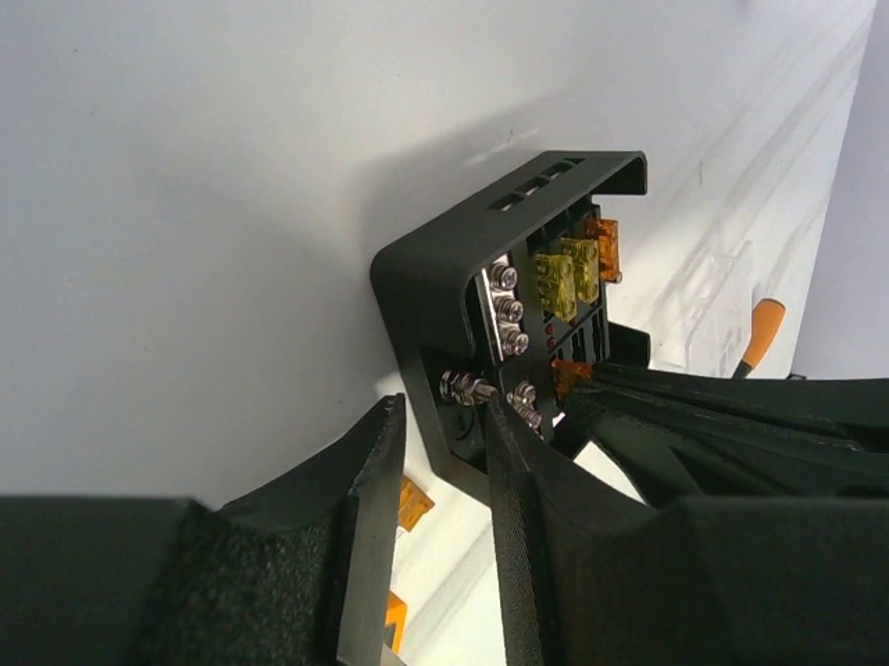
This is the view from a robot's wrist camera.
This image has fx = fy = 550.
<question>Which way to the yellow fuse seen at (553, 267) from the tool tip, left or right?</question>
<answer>right</answer>
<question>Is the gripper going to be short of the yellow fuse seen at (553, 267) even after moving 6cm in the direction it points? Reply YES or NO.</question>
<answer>NO</answer>
